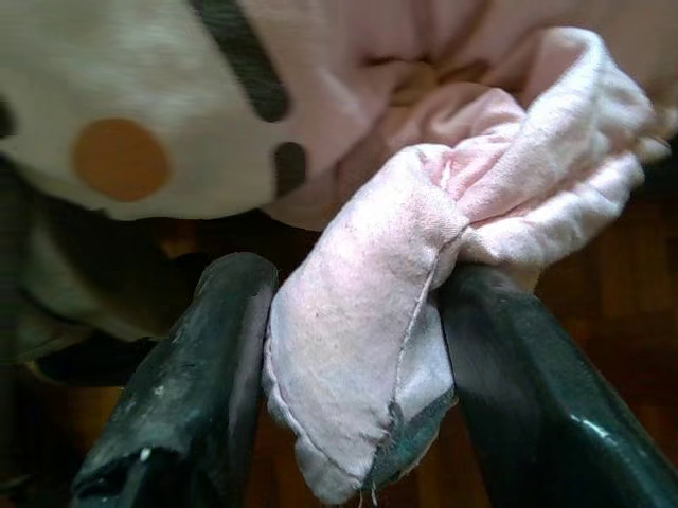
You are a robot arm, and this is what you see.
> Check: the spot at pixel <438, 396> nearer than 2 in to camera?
No.
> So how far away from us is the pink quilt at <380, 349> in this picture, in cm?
The pink quilt at <380, 349> sits about 7.5 cm away.
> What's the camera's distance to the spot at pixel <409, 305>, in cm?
7.8 cm from the camera.
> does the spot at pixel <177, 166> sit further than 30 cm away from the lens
No.
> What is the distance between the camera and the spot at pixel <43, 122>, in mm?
Somewhere near 113 mm.
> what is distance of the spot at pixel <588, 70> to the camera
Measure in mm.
114 mm or so.
